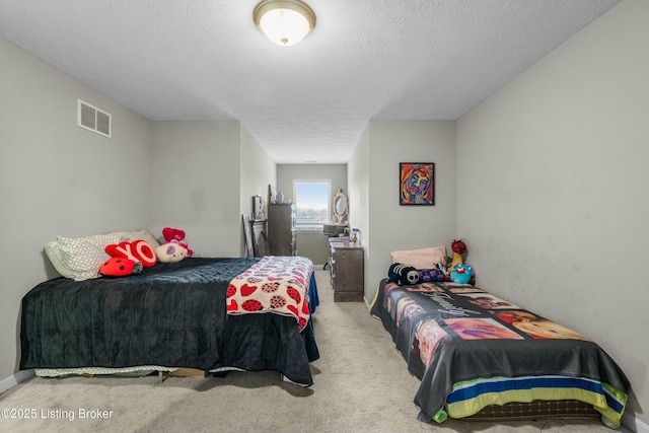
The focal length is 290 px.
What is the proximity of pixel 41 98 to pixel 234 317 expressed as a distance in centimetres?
246

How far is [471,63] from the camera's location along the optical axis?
2.44 metres

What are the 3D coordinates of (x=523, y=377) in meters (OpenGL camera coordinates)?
(1.25, -1.01, -1.79)

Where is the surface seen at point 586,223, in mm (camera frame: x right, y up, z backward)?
(1831, -50, -1993)

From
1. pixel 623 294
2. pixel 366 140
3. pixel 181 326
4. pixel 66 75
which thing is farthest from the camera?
pixel 366 140

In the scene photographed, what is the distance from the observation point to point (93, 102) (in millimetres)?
2953

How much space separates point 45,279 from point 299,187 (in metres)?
5.26

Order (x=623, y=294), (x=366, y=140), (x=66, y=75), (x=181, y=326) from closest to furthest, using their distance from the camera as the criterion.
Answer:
(x=623, y=294) → (x=181, y=326) → (x=66, y=75) → (x=366, y=140)

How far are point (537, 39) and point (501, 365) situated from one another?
2.31m

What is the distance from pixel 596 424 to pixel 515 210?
5.42 ft

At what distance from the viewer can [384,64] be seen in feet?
8.03

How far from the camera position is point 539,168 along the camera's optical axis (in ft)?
7.93

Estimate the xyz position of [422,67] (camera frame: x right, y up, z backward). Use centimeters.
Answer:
(86, 131, -250)

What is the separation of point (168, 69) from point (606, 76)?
331 cm

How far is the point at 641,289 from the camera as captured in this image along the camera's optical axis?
1.66 m

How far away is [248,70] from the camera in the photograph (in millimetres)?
2539

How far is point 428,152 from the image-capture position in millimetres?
3881

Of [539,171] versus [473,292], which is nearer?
[539,171]

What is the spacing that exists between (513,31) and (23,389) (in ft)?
14.5

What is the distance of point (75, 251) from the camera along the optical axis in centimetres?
240

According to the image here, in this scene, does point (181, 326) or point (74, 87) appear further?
point (74, 87)

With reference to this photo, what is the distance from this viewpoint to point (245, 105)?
11.1 feet

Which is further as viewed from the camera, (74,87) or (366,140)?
(366,140)
